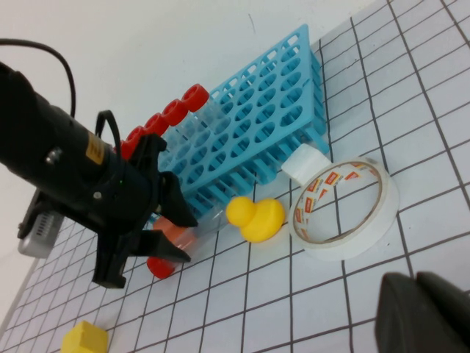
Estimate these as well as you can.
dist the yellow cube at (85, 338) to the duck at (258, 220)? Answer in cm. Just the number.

20.8

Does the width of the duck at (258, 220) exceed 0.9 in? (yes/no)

yes

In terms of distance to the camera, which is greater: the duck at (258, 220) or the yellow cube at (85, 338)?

yellow cube

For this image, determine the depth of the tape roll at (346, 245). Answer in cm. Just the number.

30.8

